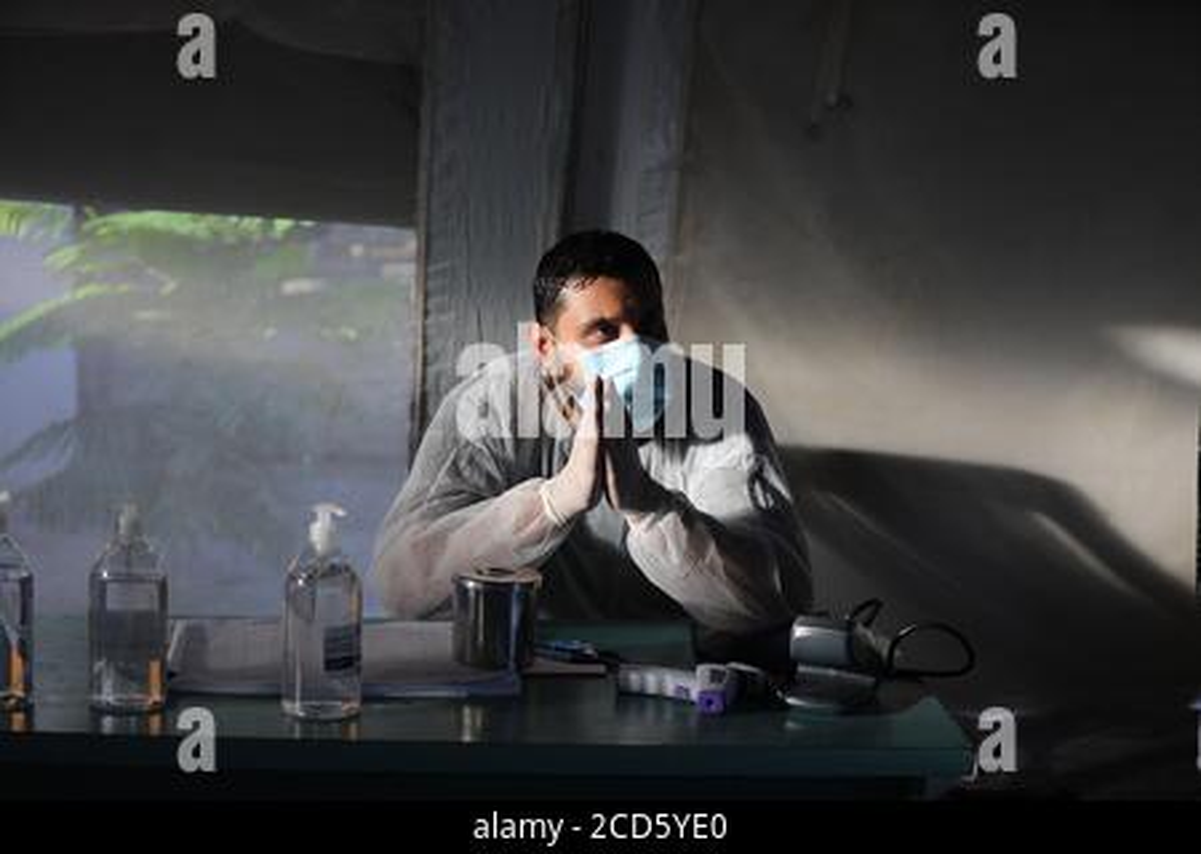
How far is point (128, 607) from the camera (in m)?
1.45
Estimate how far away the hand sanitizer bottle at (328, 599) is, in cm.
141.6
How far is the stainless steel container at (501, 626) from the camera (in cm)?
155.9
